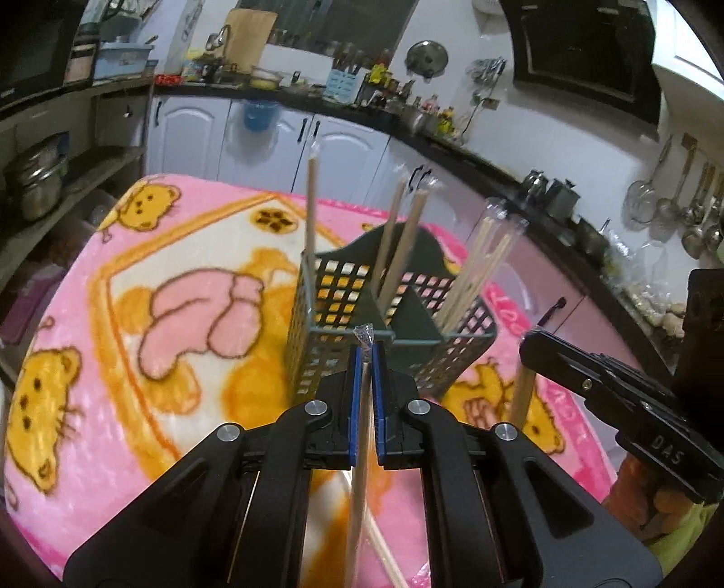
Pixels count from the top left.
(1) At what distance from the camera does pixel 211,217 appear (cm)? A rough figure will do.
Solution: About 42cm.
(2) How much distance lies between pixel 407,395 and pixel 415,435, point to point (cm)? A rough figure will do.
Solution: About 2cm.
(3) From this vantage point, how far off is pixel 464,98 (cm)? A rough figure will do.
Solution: About 151cm.
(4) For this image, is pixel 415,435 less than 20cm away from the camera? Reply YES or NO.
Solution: YES.
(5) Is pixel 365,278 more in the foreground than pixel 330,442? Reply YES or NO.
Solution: NO.
